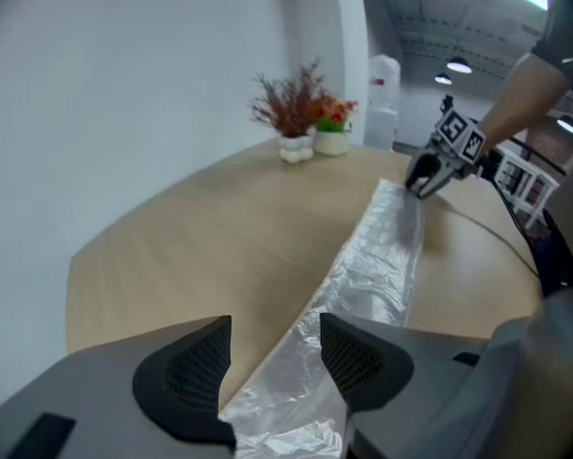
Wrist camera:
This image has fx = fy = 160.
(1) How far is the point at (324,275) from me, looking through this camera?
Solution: about 216mm
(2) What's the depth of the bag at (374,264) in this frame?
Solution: about 220mm
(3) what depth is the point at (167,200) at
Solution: about 417mm
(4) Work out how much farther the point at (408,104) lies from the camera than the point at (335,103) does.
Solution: about 2403mm
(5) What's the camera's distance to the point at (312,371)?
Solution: about 133mm
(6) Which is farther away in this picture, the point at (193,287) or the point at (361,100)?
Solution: the point at (361,100)
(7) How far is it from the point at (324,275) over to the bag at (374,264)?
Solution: about 76mm
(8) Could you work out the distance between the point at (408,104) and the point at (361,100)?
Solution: about 3477mm
